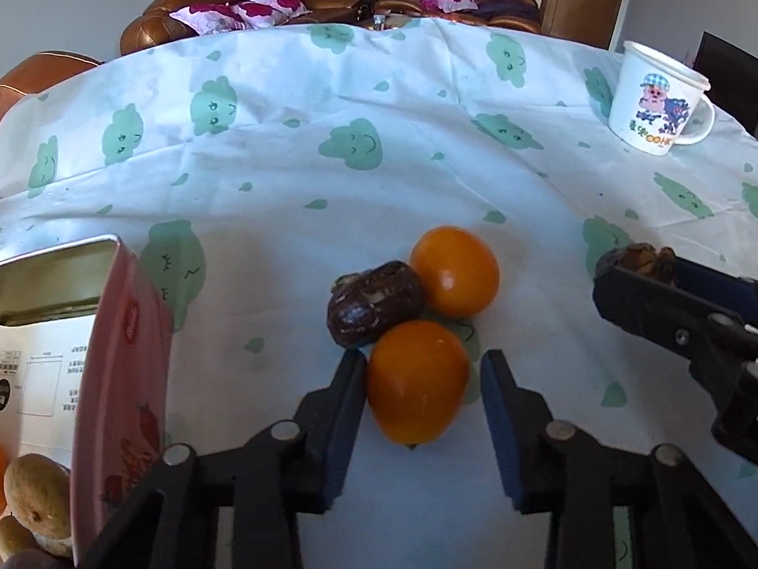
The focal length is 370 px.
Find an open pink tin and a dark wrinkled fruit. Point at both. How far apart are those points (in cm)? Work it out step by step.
Open pink tin: at (121, 374), depth ≈ 8.7 cm
Dark wrinkled fruit: at (375, 301), depth ≈ 12.1 cm
Difference in the image plane ≈ 8.6 cm
Depth difference = 12.1 - 8.7 = 3.4 cm
Straight-line distance = √(difference in the image plane² + depth difference²) = √(8.6² + 3.4²) = 9.2 cm
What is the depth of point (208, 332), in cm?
13.8
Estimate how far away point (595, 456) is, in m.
0.065
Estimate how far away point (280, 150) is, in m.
0.235
